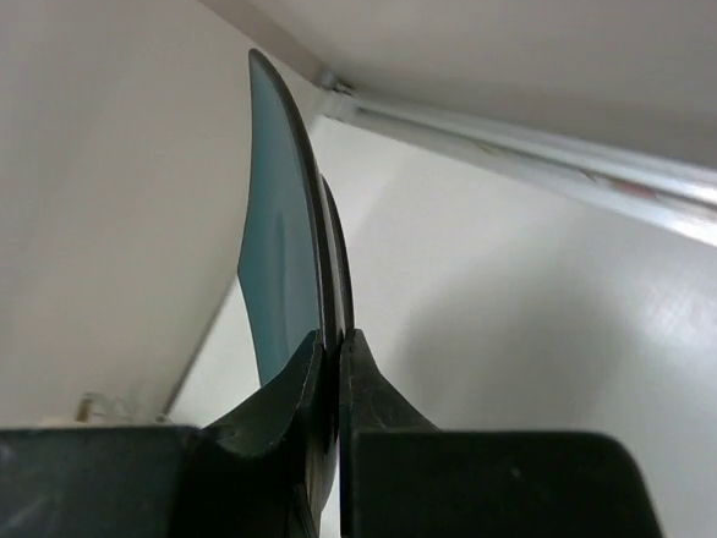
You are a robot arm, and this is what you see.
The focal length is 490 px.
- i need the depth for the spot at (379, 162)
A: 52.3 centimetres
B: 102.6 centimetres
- A
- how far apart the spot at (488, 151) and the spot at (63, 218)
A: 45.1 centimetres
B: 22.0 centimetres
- A
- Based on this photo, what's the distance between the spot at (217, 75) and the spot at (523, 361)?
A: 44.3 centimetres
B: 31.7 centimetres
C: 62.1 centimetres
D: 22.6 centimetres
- A
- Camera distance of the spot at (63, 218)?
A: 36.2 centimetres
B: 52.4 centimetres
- B
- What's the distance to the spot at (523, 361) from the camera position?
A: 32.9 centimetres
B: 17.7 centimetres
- A
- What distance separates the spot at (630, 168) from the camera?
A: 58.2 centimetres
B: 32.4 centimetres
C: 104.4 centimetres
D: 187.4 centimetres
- B
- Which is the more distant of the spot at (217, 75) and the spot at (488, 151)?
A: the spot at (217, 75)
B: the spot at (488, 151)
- A
